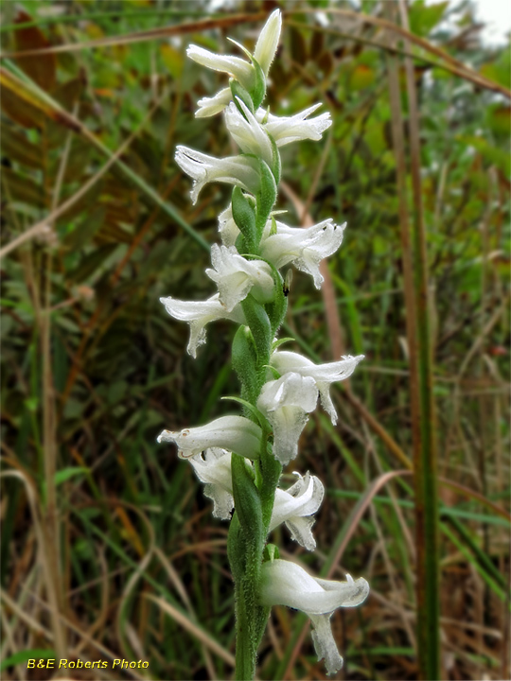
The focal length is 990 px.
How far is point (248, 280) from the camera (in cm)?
11.2
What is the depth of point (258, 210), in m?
0.12
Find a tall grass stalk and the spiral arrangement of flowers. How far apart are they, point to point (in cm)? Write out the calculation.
Tall grass stalk: pixel (420, 375), depth ≈ 18.4 cm
Spiral arrangement of flowers: pixel (262, 359), depth ≈ 11.5 cm
Gap in the image plane ≈ 3.0 cm
Depth gap = 18.4 - 11.5 = 6.9 cm
Distance = sqrt(gap in the image plane^2 + depth gap^2) = sqrt(3.0^2 + 6.9^2) = 7.5 cm
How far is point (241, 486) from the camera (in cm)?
11.0
